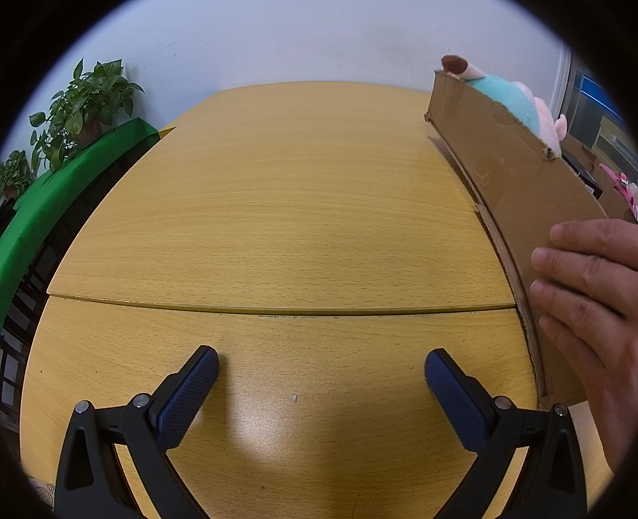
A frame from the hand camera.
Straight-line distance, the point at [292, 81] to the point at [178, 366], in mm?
The segment joining the point at [292, 81] and the point at [178, 366] has a length of 821 mm.
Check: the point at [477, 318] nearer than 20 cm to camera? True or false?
true
